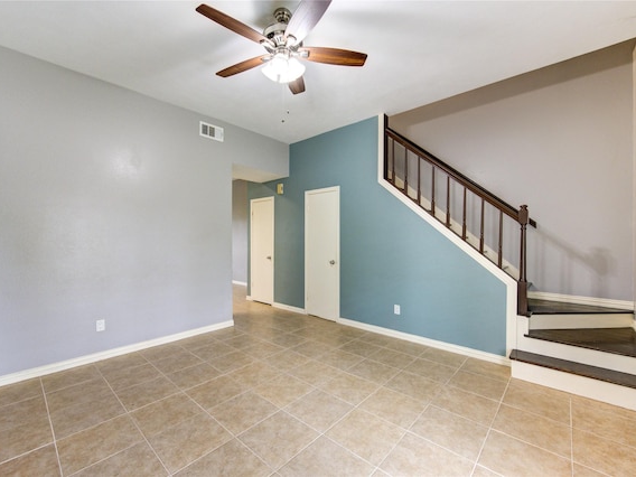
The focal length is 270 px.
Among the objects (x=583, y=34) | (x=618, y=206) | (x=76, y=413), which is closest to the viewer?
(x=76, y=413)

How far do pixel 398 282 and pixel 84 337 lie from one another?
3683 millimetres

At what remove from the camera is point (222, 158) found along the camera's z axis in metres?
3.96

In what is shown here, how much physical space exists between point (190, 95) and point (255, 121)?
3.13 ft

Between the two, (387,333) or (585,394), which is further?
(387,333)

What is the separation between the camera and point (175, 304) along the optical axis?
3.47 m

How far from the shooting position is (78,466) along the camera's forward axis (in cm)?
153

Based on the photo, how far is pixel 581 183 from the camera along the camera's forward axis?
10.9 feet

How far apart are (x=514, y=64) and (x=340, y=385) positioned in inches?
138

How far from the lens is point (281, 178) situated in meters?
5.09

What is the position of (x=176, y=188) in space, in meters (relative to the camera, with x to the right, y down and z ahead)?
(-1.86, -0.65, 3.49)

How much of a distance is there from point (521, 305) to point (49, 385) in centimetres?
453

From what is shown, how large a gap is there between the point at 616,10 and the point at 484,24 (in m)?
0.90

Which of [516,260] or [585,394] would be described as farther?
[516,260]

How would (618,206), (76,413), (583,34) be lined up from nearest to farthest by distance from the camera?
(76,413), (583,34), (618,206)

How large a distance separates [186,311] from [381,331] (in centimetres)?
267

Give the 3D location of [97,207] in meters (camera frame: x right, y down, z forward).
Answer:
(-2.39, -0.33, 2.86)

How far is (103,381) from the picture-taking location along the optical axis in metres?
2.46

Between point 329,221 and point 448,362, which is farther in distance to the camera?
point 329,221

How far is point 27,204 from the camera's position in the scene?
2456 millimetres

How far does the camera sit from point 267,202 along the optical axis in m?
5.40

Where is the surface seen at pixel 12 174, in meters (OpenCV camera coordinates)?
(-2.79, -0.59, 2.38)

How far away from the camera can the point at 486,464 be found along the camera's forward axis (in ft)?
5.42
